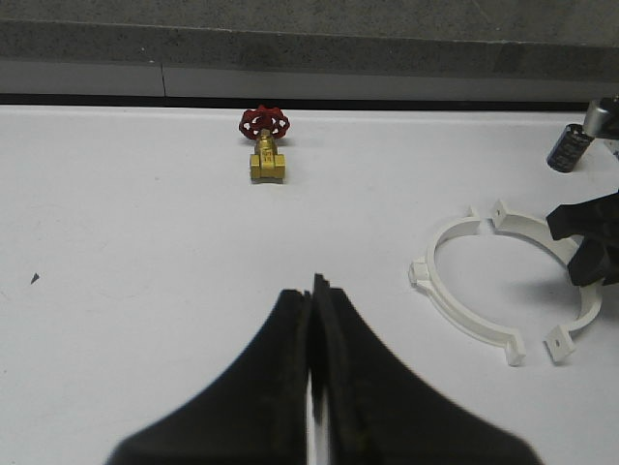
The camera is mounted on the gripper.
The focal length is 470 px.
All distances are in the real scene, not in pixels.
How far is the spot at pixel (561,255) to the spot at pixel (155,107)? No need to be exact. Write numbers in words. forty-four centimetres
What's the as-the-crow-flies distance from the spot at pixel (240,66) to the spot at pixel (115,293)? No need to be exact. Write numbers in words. twenty-seven centimetres
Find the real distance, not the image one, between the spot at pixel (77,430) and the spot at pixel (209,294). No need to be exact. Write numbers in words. twelve centimetres
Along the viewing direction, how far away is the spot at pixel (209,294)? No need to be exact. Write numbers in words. thirty-eight centimetres
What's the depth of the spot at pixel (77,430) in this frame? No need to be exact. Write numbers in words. thirty centimetres
